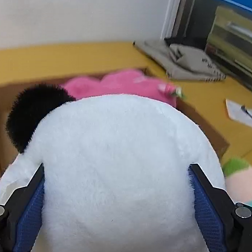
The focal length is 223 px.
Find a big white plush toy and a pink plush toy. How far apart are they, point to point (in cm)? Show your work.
Big white plush toy: pixel (119, 184), depth ≈ 9.3 cm
Pink plush toy: pixel (123, 83), depth ≈ 52.9 cm
Gap in the image plane ≈ 9.4 cm
Depth gap = 52.9 - 9.3 = 43.6 cm
Distance = √(gap in the image plane² + depth gap²) = √(9.4² + 43.6²) = 44.6 cm
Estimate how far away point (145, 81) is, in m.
0.52
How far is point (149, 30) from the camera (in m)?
1.15
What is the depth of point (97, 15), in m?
0.96
